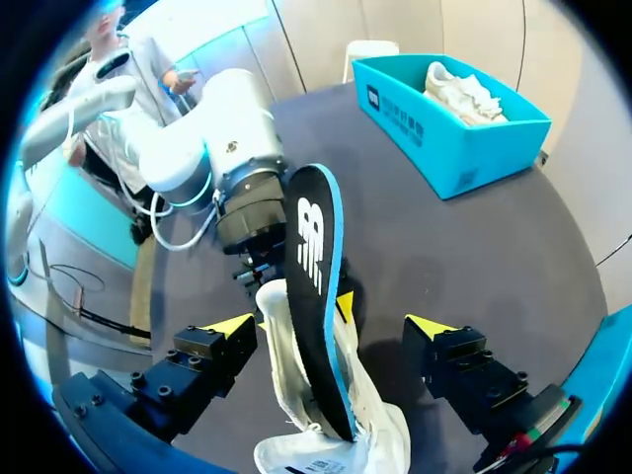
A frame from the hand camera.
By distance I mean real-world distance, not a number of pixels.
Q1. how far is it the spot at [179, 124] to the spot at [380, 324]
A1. 382 millimetres

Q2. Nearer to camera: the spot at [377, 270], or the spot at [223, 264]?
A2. the spot at [377, 270]

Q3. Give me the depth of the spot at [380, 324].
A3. 242 millimetres

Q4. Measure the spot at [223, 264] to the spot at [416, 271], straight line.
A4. 314 millimetres

